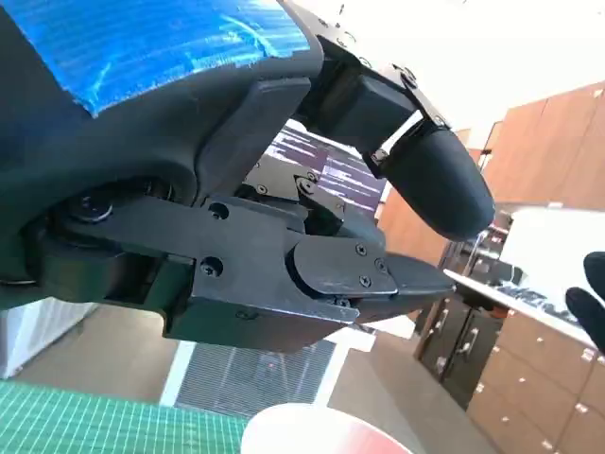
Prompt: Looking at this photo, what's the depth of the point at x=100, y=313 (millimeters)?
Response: 2028

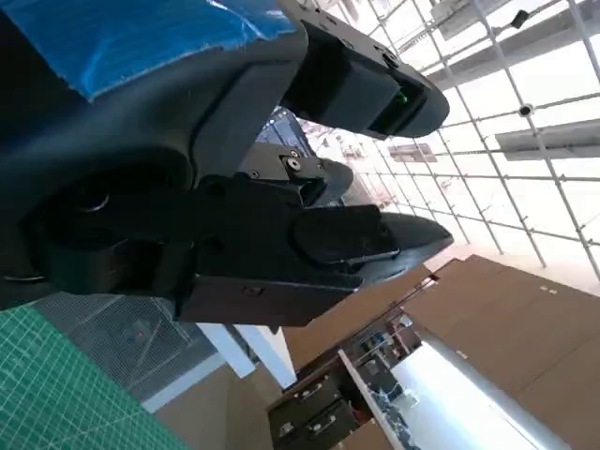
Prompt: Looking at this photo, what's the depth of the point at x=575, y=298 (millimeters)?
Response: 2222

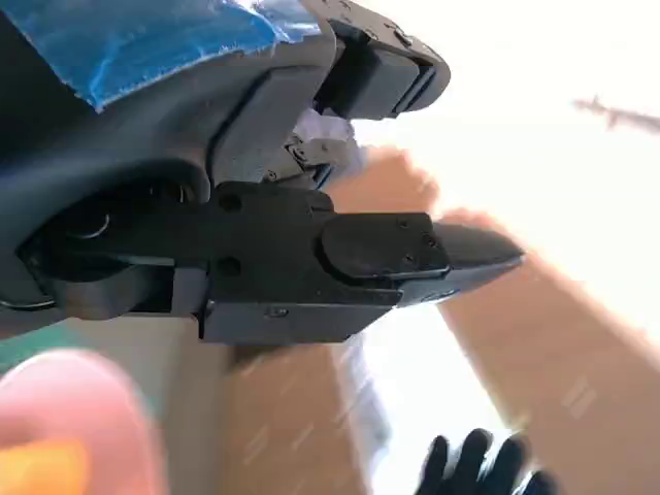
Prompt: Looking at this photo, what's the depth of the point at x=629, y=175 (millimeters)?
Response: 2286

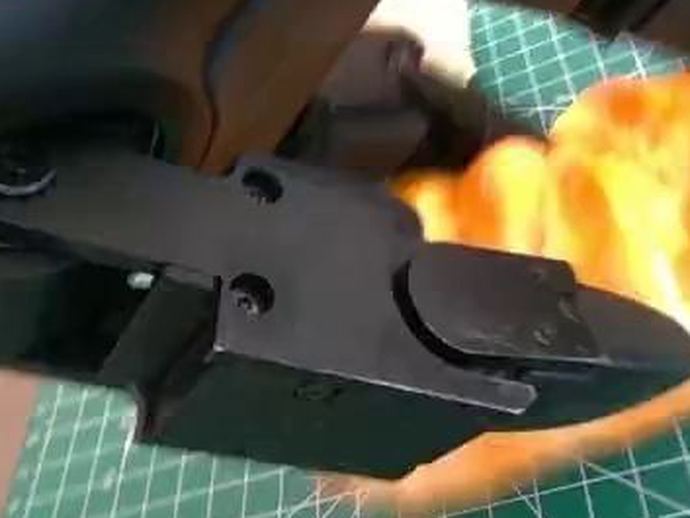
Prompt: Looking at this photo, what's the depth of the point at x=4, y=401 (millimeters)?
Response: 239

